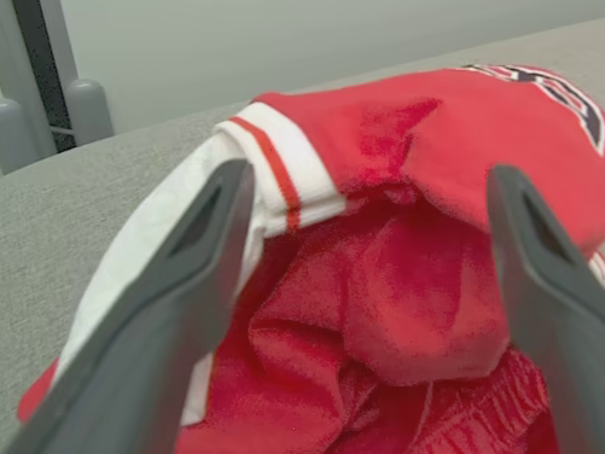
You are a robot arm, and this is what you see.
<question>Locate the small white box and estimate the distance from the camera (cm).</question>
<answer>I can't see the small white box here.</answer>
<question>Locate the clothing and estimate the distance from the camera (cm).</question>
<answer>[428, 300], 14 cm</answer>
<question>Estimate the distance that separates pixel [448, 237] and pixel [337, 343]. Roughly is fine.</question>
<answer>4 cm</answer>
